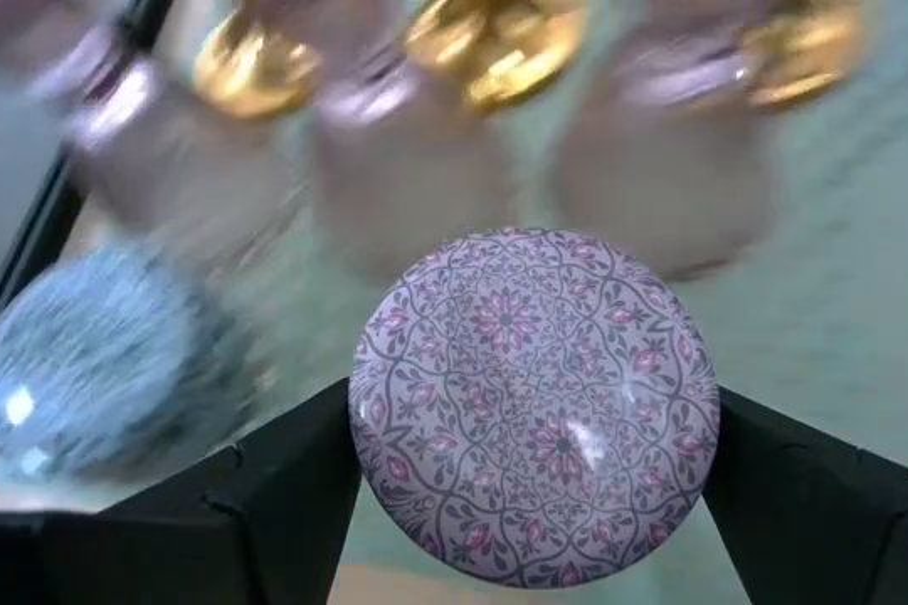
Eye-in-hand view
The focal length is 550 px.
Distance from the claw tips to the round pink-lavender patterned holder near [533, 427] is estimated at 2.8 centimetres.
